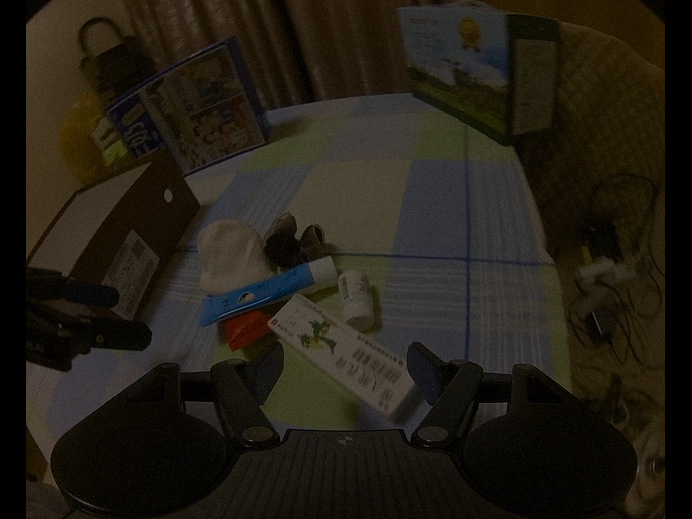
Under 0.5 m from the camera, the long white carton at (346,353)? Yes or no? yes
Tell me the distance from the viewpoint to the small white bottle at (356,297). 0.241 m
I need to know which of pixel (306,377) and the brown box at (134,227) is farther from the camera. the brown box at (134,227)
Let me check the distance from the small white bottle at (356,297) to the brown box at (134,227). 0.294 m
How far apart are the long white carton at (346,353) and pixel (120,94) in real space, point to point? 2.115 m
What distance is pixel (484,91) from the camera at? 0.338 m
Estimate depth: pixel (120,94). 1.229 m
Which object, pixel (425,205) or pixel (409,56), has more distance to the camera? pixel (409,56)
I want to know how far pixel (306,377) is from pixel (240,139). 0.460 m
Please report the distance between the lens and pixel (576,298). 0.513 m
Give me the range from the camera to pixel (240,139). 0.499 m
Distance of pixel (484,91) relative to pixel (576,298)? 0.474 m
